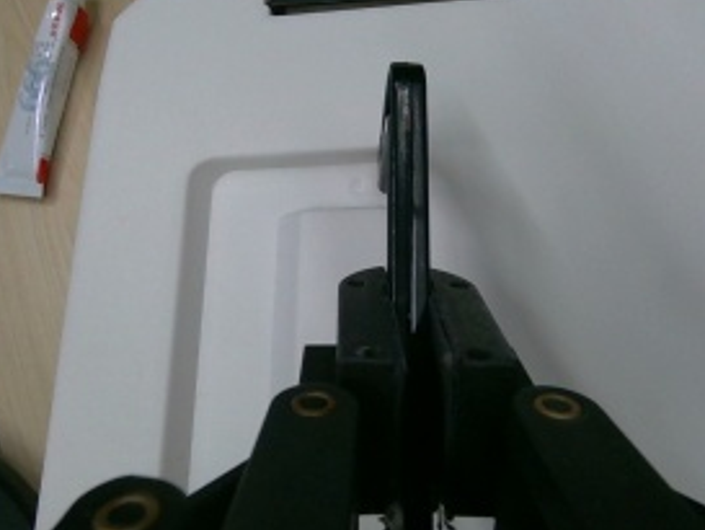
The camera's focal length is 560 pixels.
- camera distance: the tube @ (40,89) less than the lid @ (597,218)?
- No.
